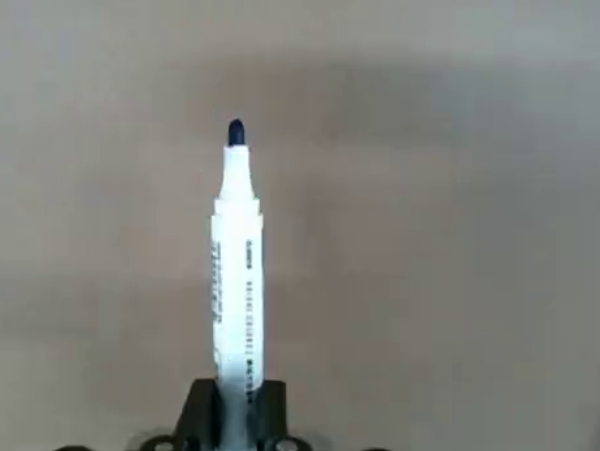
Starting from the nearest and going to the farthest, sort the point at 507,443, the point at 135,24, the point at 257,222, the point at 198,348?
the point at 257,222
the point at 135,24
the point at 198,348
the point at 507,443

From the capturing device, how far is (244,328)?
139mm

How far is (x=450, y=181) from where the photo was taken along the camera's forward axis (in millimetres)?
234

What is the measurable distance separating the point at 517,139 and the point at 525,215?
0.037m

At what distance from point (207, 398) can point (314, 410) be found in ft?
0.449

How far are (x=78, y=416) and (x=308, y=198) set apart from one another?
153 millimetres

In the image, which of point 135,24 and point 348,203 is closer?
point 135,24

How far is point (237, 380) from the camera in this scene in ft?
0.460

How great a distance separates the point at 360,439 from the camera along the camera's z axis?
10.56 inches

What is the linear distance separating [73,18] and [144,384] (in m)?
0.163

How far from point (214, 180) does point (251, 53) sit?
0.175ft

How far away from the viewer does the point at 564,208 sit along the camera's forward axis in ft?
0.816

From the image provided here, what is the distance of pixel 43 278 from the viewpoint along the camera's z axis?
0.699 feet

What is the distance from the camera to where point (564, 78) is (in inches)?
9.03

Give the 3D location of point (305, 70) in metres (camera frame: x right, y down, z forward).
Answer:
(0.002, -0.063, 0.208)

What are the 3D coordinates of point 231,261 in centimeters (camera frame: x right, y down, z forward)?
(-1.9, 1.0, 13.7)

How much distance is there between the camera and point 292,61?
206 mm

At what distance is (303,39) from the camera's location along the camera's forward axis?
205mm

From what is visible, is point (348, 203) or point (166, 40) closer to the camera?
point (166, 40)

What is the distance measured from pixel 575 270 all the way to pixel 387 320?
99 millimetres

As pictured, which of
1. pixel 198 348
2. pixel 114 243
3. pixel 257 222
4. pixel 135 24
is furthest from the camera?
pixel 198 348

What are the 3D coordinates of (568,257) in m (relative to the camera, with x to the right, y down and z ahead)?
(0.133, 0.016, 0.257)

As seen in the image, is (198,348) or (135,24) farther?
(198,348)
